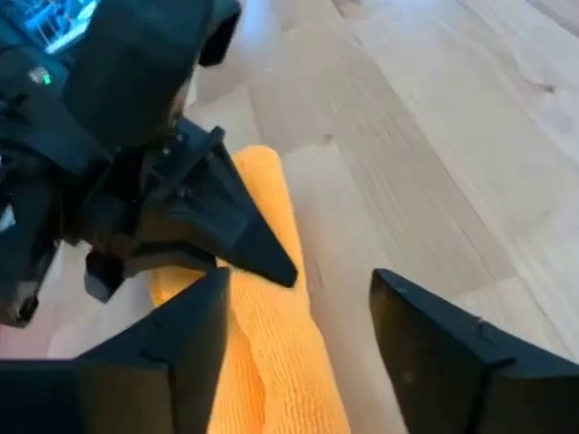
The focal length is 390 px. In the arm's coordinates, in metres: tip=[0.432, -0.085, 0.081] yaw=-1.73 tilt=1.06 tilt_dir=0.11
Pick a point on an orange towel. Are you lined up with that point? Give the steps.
Orange towel: at (278, 389)
Going straight down, the gripper lands at: (377, 369)
Gap right in the picture ≈ -0.039 m
Gap up in the picture ≈ -0.008 m
Picture right, in the arm's axes = (cos(yaw), sin(yaw)) = (cos(-1.73), sin(-1.73)) = (-0.159, -0.987)
Picture up, in the arm's axes = (-sin(yaw), cos(yaw)) = (0.987, -0.159)
Move = gap right · picture right + gap up · picture up = -0.039 · (-0.159, -0.987) + (-0.008) · (0.987, -0.159) = (-0.002, 0.040) m
New position = tip + move = (0.432, -0.085) + (-0.002, 0.040) = (0.430, -0.045) m
Length of the move = √((-0.002)² + 0.040²) = 0.040 m
Lined up (within 0.02 m)? 0.040 ≥ 0.02, so no
